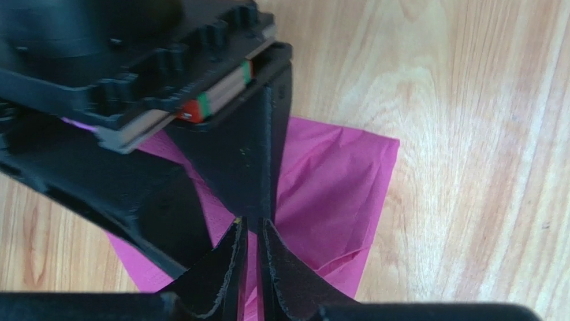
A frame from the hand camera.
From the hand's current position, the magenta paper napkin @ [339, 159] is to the right.
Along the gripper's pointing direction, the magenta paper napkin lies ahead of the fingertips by 4 cm.
